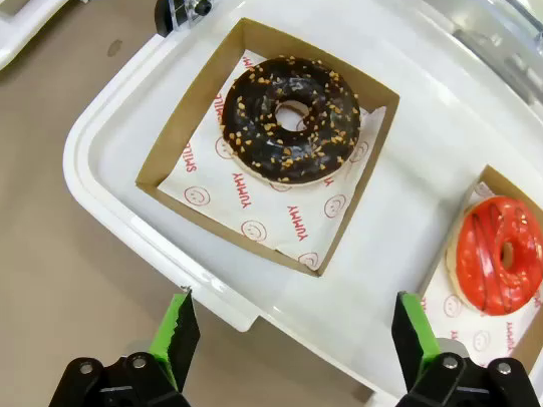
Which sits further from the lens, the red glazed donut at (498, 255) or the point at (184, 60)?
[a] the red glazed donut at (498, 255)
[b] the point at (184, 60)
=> b
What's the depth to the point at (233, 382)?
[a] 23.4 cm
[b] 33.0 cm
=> a
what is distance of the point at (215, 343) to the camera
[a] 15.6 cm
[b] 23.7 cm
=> b
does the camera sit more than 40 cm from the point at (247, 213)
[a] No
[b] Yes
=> a
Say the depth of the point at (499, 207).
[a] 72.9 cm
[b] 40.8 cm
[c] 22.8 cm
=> c
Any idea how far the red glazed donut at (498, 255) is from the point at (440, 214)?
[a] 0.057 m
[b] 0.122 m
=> a
